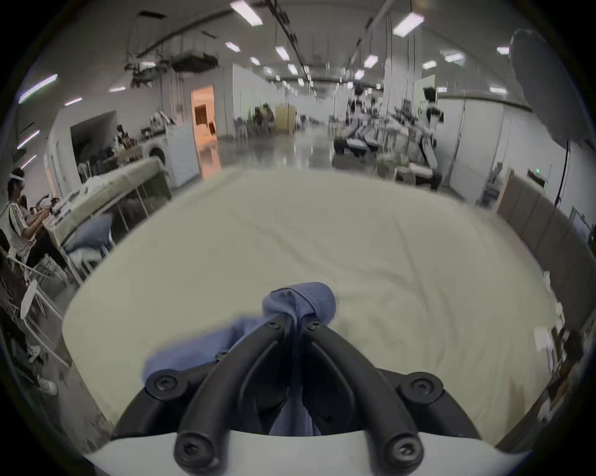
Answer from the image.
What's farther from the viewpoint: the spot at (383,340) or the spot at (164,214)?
The spot at (164,214).
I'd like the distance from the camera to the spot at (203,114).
531.0 centimetres.
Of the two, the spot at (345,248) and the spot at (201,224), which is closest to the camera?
The spot at (345,248).
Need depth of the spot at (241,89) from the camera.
504.7 centimetres.
